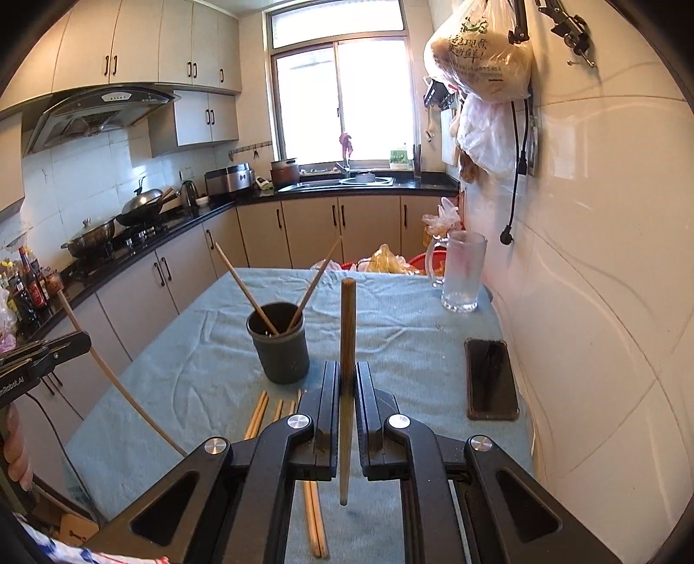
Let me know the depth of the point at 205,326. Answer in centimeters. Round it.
52 cm.

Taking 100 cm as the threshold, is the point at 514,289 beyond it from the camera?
No.

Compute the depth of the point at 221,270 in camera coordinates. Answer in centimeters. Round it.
158 cm.

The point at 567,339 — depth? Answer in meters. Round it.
0.34 m.

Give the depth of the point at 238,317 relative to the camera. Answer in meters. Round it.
0.54 m.

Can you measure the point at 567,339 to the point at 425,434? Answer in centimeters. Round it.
46 cm.

